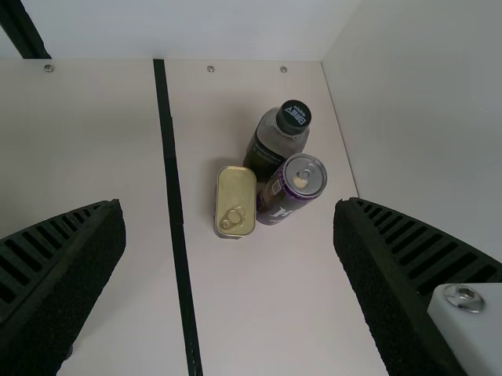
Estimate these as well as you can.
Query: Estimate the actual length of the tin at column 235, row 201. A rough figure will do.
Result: 10 cm.
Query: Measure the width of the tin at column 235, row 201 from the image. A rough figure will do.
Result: Best guess: 6 cm.
